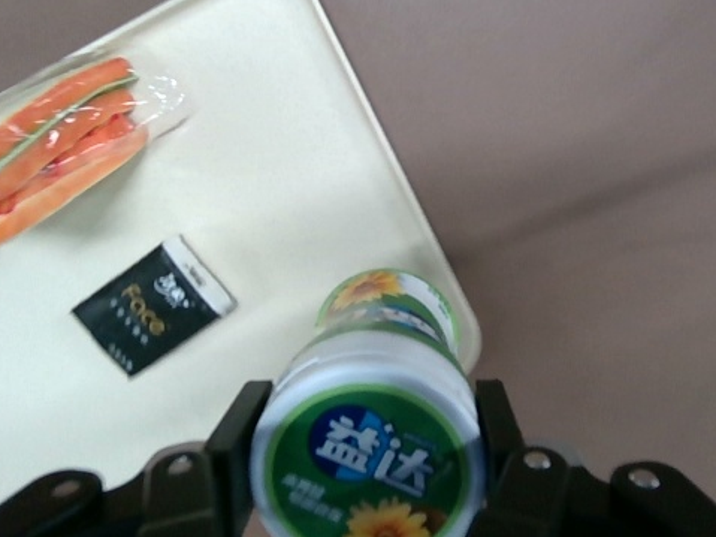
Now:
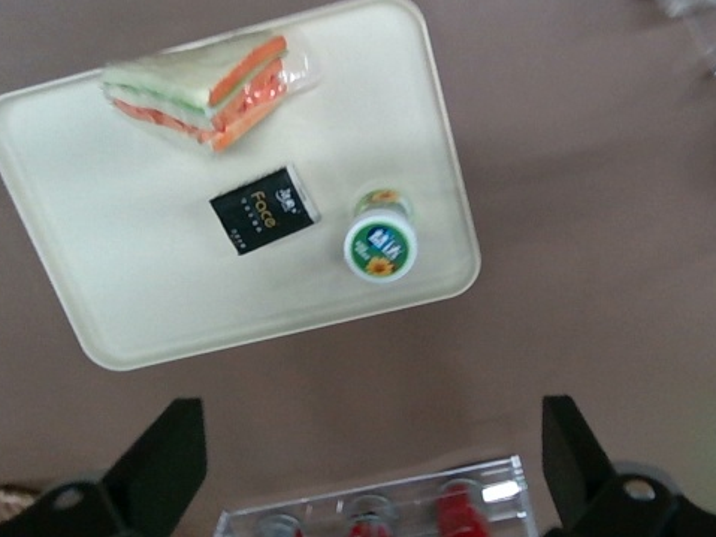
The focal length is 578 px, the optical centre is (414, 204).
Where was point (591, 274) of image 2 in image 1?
[653, 315]
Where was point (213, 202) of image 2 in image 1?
[76, 312]
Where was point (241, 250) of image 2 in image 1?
[129, 373]
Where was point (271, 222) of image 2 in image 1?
[158, 326]
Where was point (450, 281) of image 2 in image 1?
hidden
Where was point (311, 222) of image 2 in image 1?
[217, 315]
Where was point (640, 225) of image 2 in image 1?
[713, 228]
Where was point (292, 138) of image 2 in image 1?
[172, 199]
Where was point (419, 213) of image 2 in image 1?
hidden
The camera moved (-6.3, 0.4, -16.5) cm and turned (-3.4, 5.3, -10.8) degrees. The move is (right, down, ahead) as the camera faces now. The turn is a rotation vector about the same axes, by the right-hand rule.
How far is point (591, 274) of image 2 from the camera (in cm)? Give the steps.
Match in image 1: (653, 315)
Lens distortion: small
Corrected for the turn = (653, 315) rotated by (3.4, -5.3, 10.8) degrees = (570, 313)
Parallax in y = 313 - 274 = 39 px
Pixels from centre = 313 - 204 = 109 px
Depth = (focal length · move down - pixels from centre · move ahead) / parallax = (578 · 0.4 - 109 · (-16.5)) / 39 = (231.2 - (-1798.5)) / 39 = 2029.7 / 39 = 52.0 cm
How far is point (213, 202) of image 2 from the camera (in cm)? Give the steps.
Match in image 1: (76, 312)
Lens distortion: small
Corrected for the turn = (76, 312) rotated by (3.4, -5.3, 10.8) degrees = (-10, 209)
Parallax in x = -10 - 213 = -223 px
Pixels from centre = -10 - 414 = -424 px
Depth = (focal length · move right - pixels from centre · move ahead) / parallax = (578 · (-6.3) - (-424) · (-16.5)) / (-223) = (-3641.4 - 6996) / (-223) = -10637.4 / (-223) = 47.7 cm
